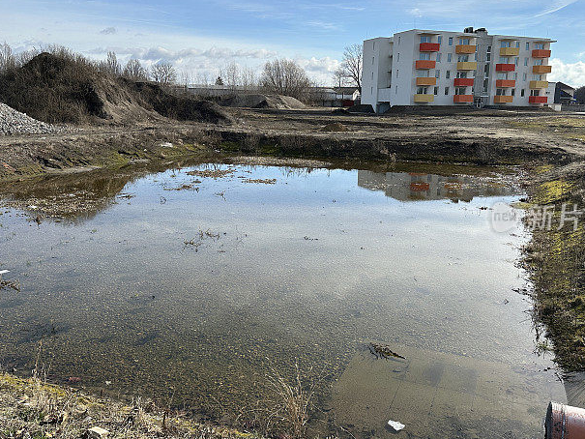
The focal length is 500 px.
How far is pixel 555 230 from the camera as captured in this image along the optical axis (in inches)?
504

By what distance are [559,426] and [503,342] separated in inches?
116

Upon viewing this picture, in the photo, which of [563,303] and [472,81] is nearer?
[563,303]

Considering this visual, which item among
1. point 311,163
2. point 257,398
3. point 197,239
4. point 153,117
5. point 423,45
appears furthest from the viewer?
point 423,45

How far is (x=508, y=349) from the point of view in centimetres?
736

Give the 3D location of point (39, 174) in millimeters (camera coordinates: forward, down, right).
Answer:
(22275, -1942, -10877)

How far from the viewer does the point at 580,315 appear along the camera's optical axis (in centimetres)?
781

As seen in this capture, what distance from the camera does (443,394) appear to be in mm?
6233

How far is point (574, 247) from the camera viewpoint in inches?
423

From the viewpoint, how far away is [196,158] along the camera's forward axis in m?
30.6

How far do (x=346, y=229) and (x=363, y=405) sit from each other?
837 cm

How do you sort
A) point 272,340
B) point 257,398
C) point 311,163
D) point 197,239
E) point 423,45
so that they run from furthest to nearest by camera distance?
1. point 423,45
2. point 311,163
3. point 197,239
4. point 272,340
5. point 257,398

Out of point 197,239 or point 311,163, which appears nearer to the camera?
point 197,239

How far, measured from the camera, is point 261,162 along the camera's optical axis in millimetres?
28537

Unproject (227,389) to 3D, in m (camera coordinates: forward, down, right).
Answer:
(6.36, 2.12, -0.80)

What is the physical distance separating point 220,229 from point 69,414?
9.07 meters

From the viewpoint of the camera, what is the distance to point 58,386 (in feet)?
20.8

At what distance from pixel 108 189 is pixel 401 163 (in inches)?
598

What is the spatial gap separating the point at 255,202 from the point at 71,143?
12.4 m

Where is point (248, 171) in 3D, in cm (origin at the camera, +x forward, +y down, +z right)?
(2550, -242, -217)

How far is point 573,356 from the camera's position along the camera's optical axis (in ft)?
22.4

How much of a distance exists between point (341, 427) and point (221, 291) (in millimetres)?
4419

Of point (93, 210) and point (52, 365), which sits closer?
point (52, 365)
